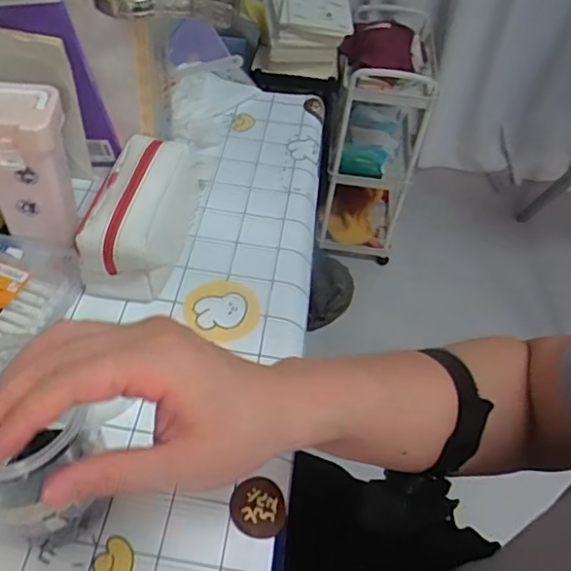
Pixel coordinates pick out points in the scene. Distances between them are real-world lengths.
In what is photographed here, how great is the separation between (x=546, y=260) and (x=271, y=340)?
1.790 meters

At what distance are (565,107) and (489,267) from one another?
1.919 ft

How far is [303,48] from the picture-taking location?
1.324 meters

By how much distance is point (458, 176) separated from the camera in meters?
1.960

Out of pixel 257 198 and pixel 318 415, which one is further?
pixel 257 198

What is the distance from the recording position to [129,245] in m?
0.555

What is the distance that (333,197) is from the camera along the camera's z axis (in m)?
1.630

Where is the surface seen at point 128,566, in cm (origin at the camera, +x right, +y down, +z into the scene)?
(-12.0, 21.5, 45.0)

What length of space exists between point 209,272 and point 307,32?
86.6cm

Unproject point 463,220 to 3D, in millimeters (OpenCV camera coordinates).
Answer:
(613, -226, 2045)

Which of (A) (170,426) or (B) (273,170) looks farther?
(B) (273,170)

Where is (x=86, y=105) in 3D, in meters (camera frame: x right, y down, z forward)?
(-0.228, -0.206, 0.652)

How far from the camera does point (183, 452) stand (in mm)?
283

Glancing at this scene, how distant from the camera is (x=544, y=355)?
42.8 centimetres

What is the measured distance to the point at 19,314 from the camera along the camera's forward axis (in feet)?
1.744

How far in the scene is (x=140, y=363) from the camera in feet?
0.882

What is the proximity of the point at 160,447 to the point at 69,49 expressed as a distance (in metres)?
0.477

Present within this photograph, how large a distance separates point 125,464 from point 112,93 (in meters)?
0.499

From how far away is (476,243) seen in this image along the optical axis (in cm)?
209.1

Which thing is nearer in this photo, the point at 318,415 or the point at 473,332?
the point at 318,415

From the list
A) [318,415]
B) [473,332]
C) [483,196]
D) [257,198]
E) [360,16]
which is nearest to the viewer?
[318,415]

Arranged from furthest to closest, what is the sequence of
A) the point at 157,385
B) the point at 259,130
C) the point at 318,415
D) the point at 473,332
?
the point at 473,332, the point at 259,130, the point at 318,415, the point at 157,385

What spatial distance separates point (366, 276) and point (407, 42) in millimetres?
829
